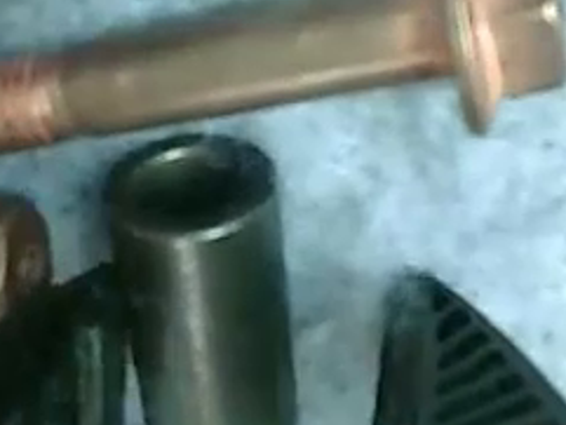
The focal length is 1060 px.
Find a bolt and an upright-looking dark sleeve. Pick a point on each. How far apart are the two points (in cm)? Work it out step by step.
Bolt: at (198, 59), depth ≈ 9.8 cm
Upright-looking dark sleeve: at (203, 297), depth ≈ 10.3 cm
Offset in the image plane ≈ 2.3 cm
Depth offset = 10.3 - 9.8 = 0.5 cm
Total distance = √(offset in the image plane² + depth offset²) = √(2.3² + 0.5²) = 2.4 cm
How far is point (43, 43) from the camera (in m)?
0.11
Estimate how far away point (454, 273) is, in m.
0.12
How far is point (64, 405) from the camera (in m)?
0.11
